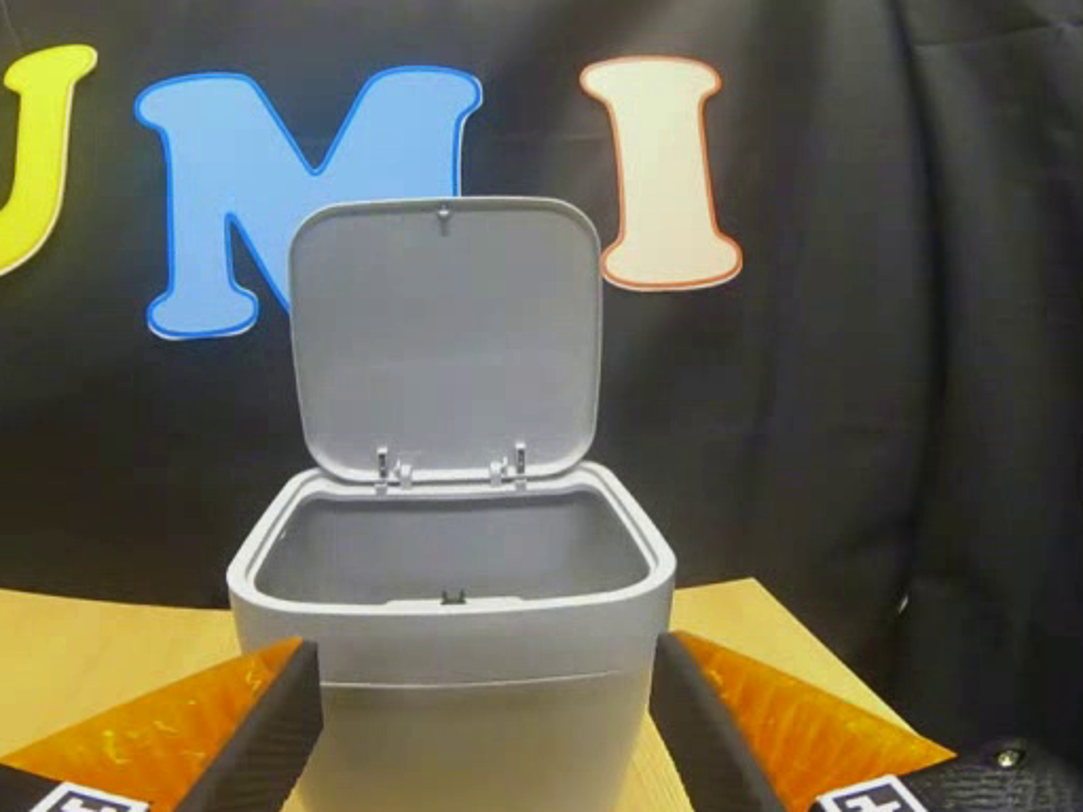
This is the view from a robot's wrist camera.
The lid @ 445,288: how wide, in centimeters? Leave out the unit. 18.9
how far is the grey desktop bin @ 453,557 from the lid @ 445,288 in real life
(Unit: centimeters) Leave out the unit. 19.8
